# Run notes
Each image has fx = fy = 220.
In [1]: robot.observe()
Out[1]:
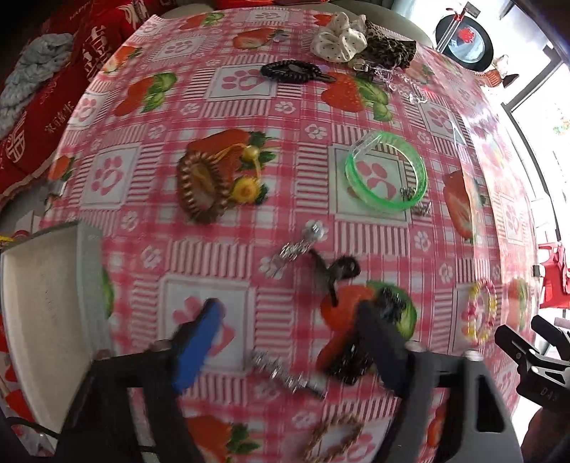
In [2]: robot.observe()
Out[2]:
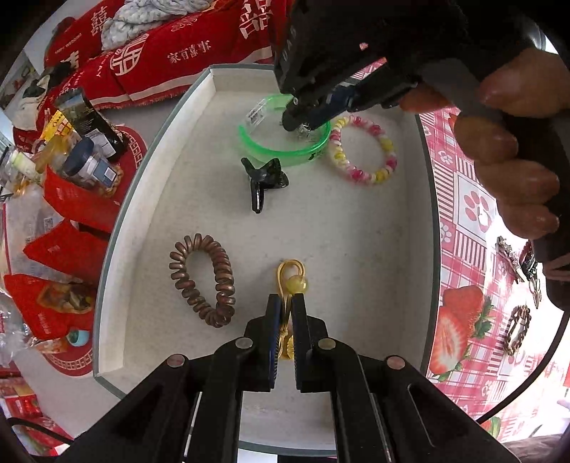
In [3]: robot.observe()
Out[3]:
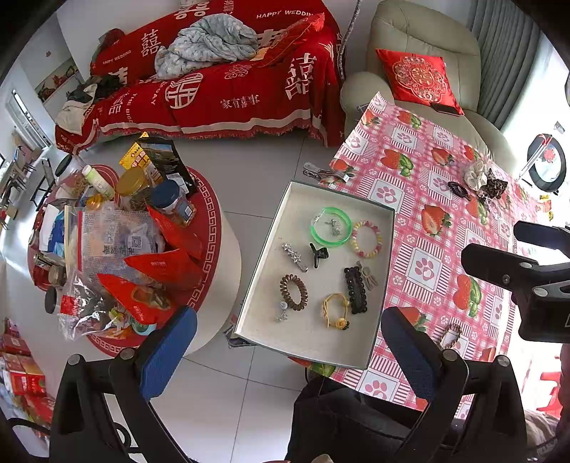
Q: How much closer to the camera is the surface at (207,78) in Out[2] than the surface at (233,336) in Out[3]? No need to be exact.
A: 139 mm.
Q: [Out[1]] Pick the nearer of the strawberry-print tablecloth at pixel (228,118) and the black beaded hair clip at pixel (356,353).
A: The black beaded hair clip.
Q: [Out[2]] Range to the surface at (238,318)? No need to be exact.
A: 130 mm.
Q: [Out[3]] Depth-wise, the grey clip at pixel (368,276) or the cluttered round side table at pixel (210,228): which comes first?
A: The grey clip.
